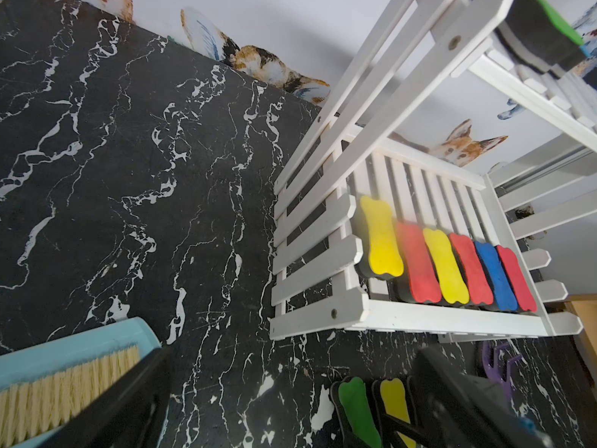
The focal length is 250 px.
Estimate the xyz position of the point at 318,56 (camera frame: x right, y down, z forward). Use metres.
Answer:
(0.037, -0.290, 0.464)

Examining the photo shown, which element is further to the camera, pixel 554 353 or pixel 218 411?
pixel 554 353

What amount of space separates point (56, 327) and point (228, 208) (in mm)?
198

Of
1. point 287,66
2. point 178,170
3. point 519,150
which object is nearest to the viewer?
point 178,170

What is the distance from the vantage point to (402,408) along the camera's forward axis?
32.0 centimetres

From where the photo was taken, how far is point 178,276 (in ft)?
0.926

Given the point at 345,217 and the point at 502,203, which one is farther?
the point at 502,203

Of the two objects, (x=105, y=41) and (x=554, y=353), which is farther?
(x=554, y=353)

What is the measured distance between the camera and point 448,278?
0.786ft

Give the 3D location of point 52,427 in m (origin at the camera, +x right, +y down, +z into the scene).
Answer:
(-0.187, 0.145, 0.194)

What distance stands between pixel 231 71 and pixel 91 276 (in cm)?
37.2

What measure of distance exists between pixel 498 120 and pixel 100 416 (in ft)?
2.551

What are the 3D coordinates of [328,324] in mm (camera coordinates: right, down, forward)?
(23, 74, 205)

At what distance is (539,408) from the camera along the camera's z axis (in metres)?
0.450

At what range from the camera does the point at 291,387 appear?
28.9cm

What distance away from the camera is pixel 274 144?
1.387 feet

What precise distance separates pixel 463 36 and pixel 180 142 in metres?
0.331

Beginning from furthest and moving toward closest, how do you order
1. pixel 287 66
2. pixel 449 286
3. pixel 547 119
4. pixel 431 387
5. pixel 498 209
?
pixel 287 66
pixel 498 209
pixel 449 286
pixel 547 119
pixel 431 387

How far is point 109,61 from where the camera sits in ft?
1.148

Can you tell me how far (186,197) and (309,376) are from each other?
0.827 feet

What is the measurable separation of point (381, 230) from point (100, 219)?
289 millimetres

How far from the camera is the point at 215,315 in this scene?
0.930 ft

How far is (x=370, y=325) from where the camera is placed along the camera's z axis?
201 mm
